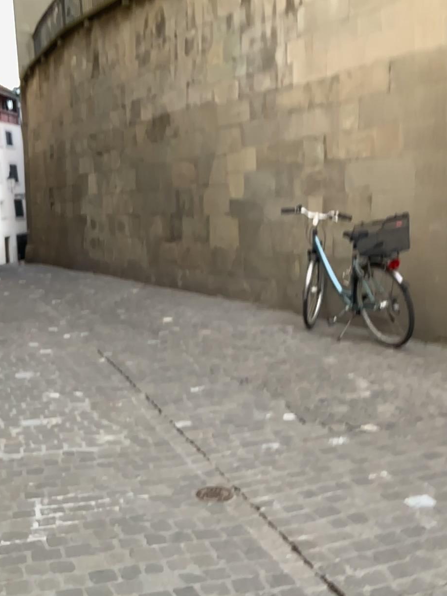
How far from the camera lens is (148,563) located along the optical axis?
291 cm

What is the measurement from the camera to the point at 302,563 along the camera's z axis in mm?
2937

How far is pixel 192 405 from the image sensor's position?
4971 mm

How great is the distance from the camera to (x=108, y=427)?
4616 millimetres

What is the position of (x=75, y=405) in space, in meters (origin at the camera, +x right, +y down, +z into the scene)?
(-0.93, 0.68, 4.96)

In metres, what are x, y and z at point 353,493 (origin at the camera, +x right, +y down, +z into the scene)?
(0.59, 0.88, 3.58)

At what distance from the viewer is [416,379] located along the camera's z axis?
197 inches

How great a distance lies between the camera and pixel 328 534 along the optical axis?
318 cm

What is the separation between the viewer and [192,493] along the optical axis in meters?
3.65

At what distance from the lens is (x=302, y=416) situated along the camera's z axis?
4.61 metres

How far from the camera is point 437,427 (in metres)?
4.22

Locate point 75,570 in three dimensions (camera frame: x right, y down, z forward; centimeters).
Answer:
(-53, 97, 283)
